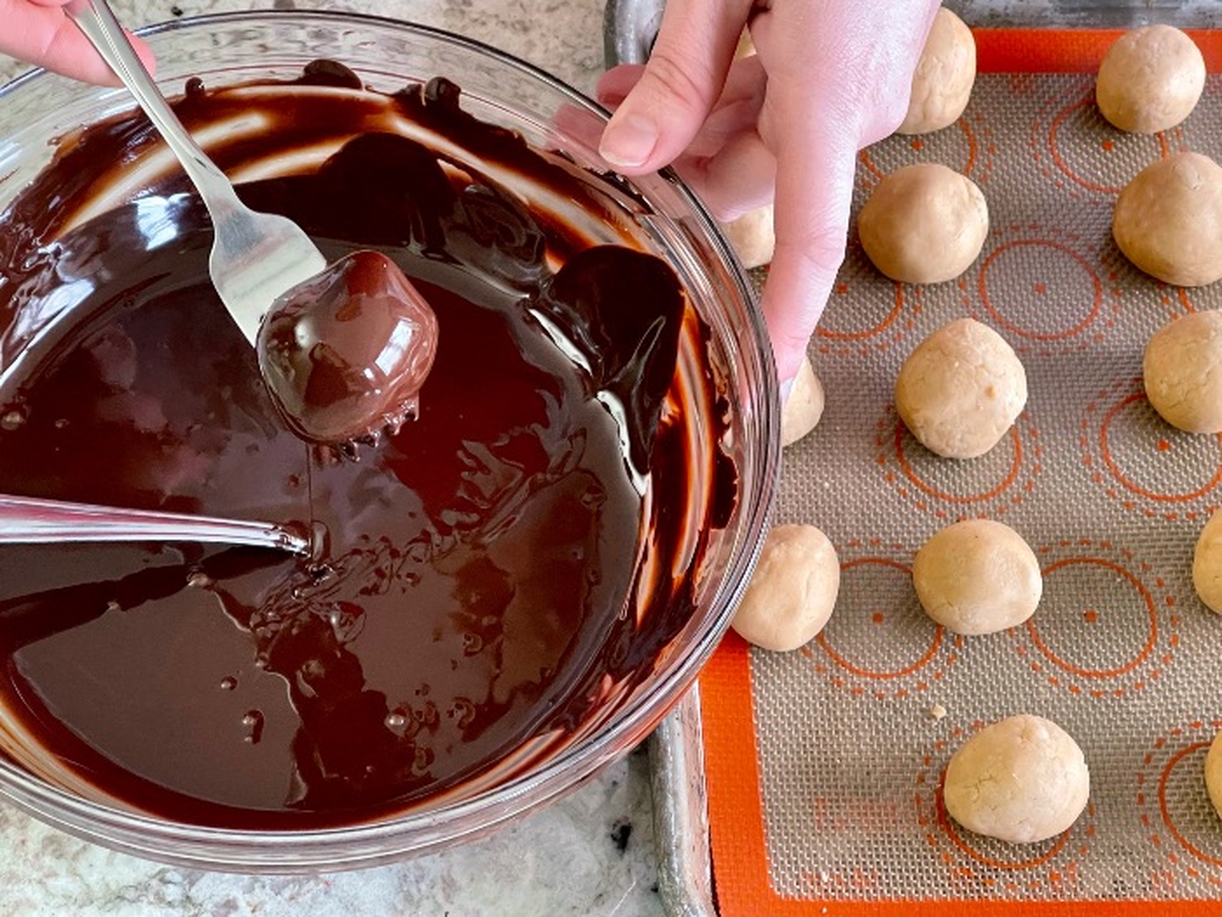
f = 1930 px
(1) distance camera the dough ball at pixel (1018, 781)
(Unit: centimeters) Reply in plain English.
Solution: In this image, the depth of the dough ball at pixel (1018, 781) is roughly 40.7cm.
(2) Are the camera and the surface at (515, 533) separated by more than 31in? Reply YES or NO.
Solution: NO
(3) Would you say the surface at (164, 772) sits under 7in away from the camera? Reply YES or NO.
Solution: NO
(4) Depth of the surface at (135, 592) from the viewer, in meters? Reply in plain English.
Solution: The distance between the lens and the surface at (135, 592) is 0.373m.
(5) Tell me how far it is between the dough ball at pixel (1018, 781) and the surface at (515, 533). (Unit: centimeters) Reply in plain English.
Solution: A straight line from the dough ball at pixel (1018, 781) to the surface at (515, 533) would be 12.0cm long.
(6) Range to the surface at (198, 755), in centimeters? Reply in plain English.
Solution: The surface at (198, 755) is at a depth of 36.6cm.
